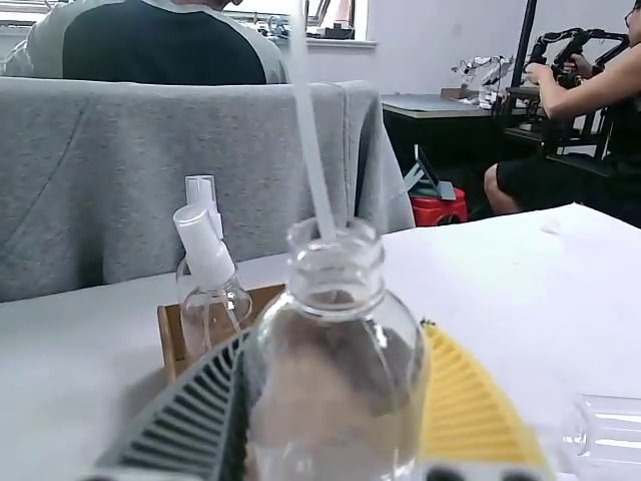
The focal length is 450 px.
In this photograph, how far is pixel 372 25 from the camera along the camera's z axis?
2312 mm

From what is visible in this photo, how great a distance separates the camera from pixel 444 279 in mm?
526

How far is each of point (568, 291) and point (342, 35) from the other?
209.9 cm

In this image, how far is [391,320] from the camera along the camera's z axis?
0.323 feet

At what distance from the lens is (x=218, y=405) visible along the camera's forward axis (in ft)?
0.294

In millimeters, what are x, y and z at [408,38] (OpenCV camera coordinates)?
(460, -1094, 2400)

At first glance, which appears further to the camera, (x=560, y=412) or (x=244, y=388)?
(x=560, y=412)

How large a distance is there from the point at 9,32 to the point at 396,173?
5.825ft

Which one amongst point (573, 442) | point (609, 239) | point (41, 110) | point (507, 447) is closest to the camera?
point (507, 447)

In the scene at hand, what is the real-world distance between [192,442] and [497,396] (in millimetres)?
59

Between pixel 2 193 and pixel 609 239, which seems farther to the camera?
pixel 609 239

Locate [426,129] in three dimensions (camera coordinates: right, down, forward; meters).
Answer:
(0.417, -0.460, 1.797)

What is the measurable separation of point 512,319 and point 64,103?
0.474 meters

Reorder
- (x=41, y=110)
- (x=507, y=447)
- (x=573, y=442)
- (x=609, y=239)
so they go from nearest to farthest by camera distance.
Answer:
(x=507, y=447) < (x=573, y=442) < (x=41, y=110) < (x=609, y=239)

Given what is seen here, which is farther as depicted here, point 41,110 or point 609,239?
point 609,239

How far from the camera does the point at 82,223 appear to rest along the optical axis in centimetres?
48.7

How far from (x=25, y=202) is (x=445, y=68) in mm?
2489

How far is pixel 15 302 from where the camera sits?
0.487 m

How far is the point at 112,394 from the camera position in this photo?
0.361 m

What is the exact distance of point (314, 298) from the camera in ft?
0.314

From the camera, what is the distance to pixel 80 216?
0.483 metres

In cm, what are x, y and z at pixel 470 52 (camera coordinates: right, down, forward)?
(83.5, -108.1, 254.5)

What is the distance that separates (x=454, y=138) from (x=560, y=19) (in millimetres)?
1236
